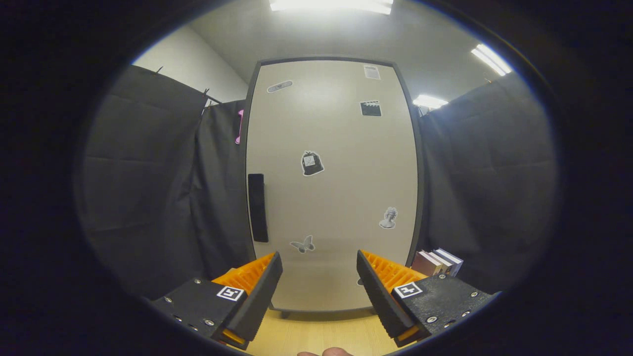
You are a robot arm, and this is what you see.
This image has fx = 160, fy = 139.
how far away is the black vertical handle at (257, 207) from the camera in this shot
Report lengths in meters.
Roughly 0.283 m.
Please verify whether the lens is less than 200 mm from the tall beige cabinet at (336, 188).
No.
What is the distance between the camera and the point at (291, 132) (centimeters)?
Roughly 29.7 cm.
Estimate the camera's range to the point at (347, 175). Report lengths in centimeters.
Roughly 30.0 cm.
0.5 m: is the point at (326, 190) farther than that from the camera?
No.
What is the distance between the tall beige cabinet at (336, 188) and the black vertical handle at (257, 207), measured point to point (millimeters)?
Roughly 153 mm.
